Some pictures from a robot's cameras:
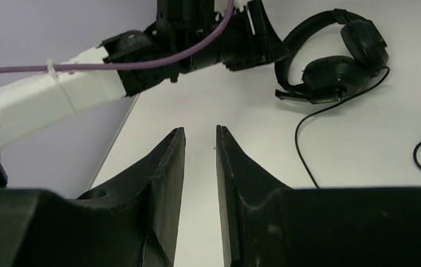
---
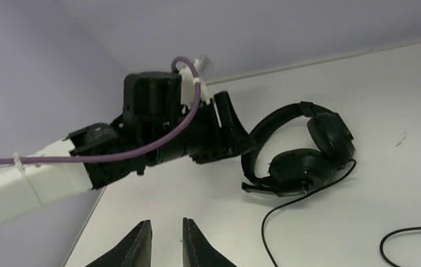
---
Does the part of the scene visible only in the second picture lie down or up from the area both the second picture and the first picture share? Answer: up
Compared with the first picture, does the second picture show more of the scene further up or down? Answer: up
